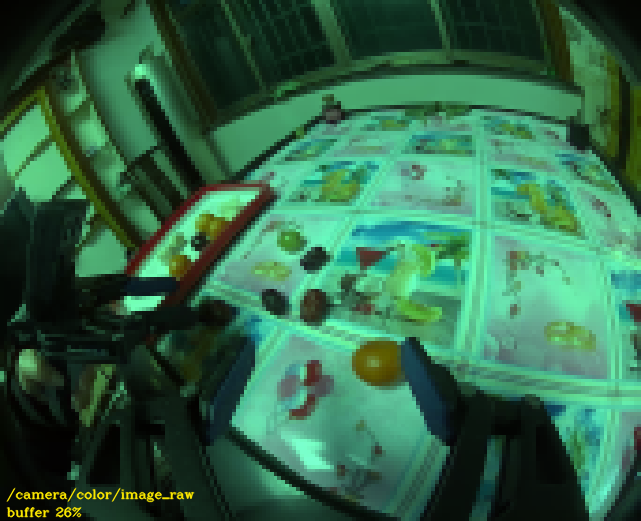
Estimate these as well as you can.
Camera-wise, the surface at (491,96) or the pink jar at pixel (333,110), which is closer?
the pink jar at pixel (333,110)

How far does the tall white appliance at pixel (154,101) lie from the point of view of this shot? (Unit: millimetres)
1126 millimeters

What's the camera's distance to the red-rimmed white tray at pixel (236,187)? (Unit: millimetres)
408 millimeters

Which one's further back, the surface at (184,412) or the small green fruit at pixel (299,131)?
the small green fruit at pixel (299,131)

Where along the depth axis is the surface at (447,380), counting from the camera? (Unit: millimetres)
76 millimeters

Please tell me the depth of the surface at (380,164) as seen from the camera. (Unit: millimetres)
357 millimeters

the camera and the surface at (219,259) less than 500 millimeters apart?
yes

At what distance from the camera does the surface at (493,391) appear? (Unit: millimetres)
119 millimeters

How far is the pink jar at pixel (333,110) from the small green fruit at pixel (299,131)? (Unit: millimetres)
119 millimeters

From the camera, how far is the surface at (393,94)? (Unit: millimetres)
1064 millimeters

